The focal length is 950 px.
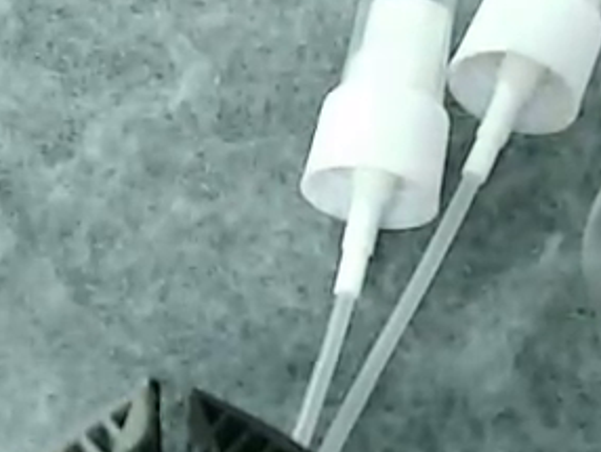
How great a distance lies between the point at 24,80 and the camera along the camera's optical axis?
167mm

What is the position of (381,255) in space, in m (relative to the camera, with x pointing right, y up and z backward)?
(0.013, -0.005, -0.156)

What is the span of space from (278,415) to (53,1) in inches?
3.35

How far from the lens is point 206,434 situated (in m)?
0.115

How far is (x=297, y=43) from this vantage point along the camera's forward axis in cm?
17.1

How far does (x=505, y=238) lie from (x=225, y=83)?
5.5 centimetres

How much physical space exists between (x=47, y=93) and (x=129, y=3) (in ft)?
0.074

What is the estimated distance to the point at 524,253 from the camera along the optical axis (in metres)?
0.157

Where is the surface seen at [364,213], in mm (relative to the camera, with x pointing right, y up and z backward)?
(10, 2, -145)

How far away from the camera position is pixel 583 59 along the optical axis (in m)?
0.152

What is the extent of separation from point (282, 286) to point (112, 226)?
0.099 feet

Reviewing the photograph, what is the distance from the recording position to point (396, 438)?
0.477 feet

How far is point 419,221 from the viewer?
0.496 ft

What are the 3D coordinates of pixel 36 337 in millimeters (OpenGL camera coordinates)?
(-42, -18, -150)

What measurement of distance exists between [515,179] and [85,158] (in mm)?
73

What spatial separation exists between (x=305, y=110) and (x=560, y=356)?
0.059 metres

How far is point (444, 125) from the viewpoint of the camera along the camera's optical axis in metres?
0.151

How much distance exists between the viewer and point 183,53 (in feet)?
0.556
